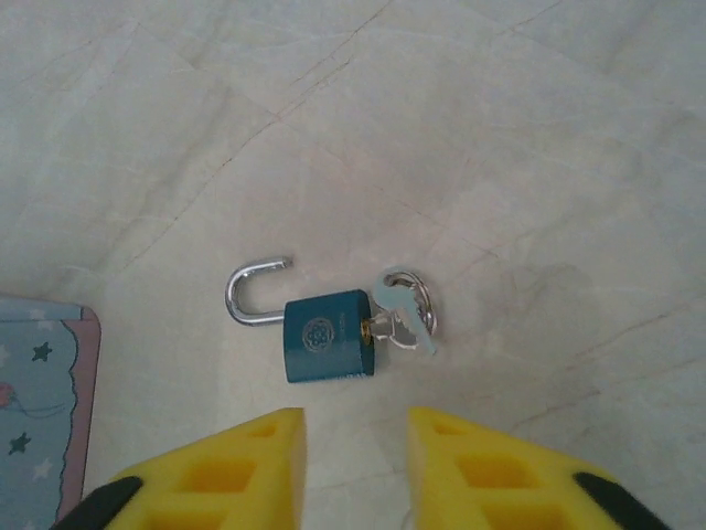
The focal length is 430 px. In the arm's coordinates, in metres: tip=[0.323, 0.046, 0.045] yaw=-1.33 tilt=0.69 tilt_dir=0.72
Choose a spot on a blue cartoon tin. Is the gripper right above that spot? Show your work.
Blue cartoon tin: pixel (33, 409)
Going straight down, the gripper lands at: (396, 404)
Gap right in the picture: about -0.124 m
Gap up in the picture: about -0.005 m
Picture right, in the arm's axes = (cos(yaw), sin(yaw)) = (cos(-1.33), sin(-1.33)) = (0.238, -0.971)
Picture up, in the arm's axes = (-sin(yaw), cos(yaw)) = (0.971, 0.238)
Move = gap right * picture right + gap up * picture up = -0.124 * (0.238, -0.971) + (-0.005) * (0.971, 0.238) = (-0.034, 0.119) m
Goal = tip + move = (0.323, 0.046) + (-0.034, 0.119) = (0.289, 0.165) m
Distance to move = sqrt((-0.034)^2 + 0.119^2) = 0.124 m
Lined up (within 0.02 m)? 0.124 >= 0.02, so no
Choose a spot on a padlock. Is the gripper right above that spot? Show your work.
Padlock: pixel (329, 351)
Going straight down, the gripper lands at: (396, 404)
Gap right in the picture: about -0.015 m
Gap up in the picture: about 0.015 m
Picture right, in the arm's axes = (cos(yaw), sin(yaw)) = (cos(-1.33), sin(-1.33)) = (0.238, -0.971)
Picture up, in the arm's axes = (-sin(yaw), cos(yaw)) = (0.971, 0.238)
Move = gap right * picture right + gap up * picture up = -0.015 * (0.238, -0.971) + 0.015 * (0.971, 0.238) = (0.011, 0.018) m
Goal = tip + move = (0.323, 0.046) + (0.011, 0.018) = (0.334, 0.064) m
Distance to move = sqrt(0.011^2 + 0.018^2) = 0.021 m
Lined up (within 0.02 m)? 0.021 >= 0.02, so no
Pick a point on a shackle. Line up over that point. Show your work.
Shackle: pixel (248, 293)
Going straight down, the gripper lands at: (396, 404)
Gap right in the picture: about -0.049 m
Gap up in the picture: about 0.034 m
Picture right, in the arm's axes = (cos(yaw), sin(yaw)) = (cos(-1.33), sin(-1.33)) = (0.238, -0.971)
Picture up, in the arm's axes = (-sin(yaw), cos(yaw)) = (0.971, 0.238)
Move = gap right * picture right + gap up * picture up = -0.049 * (0.238, -0.971) + 0.034 * (0.971, 0.238) = (0.021, 0.056) m
Goal = tip + move = (0.323, 0.046) + (0.021, 0.056) = (0.344, 0.102) m
Distance to move = sqrt(0.021^2 + 0.056^2) = 0.060 m
Already lined up (within 0.02 m)? 0.060 >= 0.02, so no
